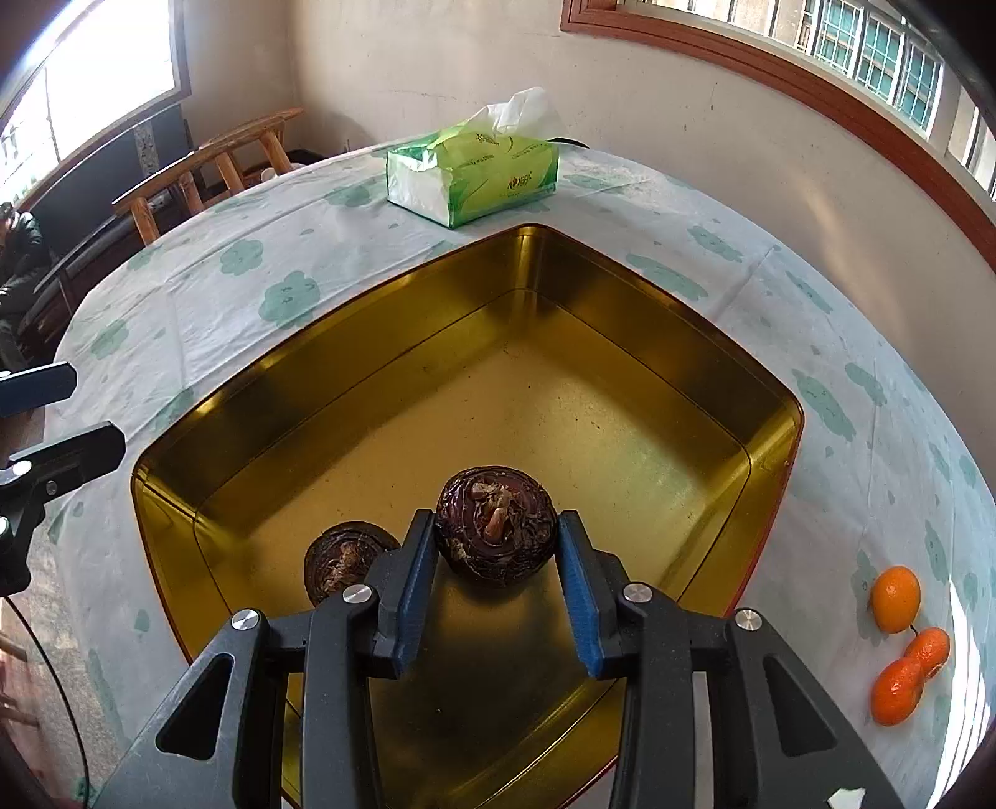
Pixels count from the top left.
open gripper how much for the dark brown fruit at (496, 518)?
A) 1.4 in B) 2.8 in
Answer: A
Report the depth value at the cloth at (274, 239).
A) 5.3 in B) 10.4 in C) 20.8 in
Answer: B
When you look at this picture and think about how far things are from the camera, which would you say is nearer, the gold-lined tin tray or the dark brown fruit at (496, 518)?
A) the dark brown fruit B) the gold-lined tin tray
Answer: A
